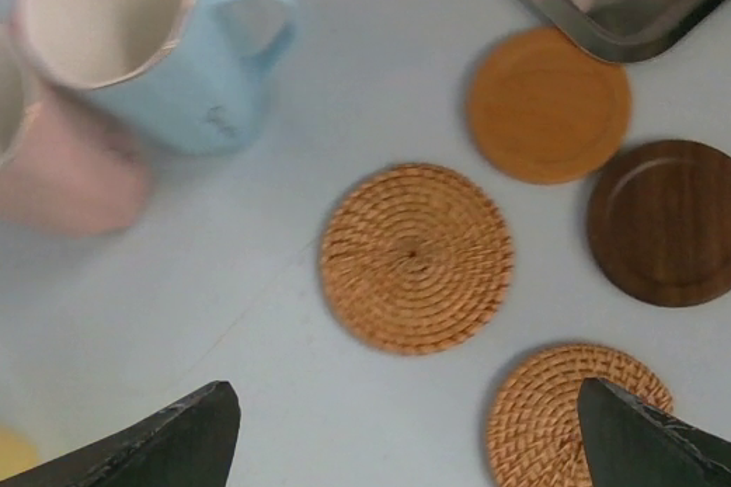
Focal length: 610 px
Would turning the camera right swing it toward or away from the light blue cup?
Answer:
away from
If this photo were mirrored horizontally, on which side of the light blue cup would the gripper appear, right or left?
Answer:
left
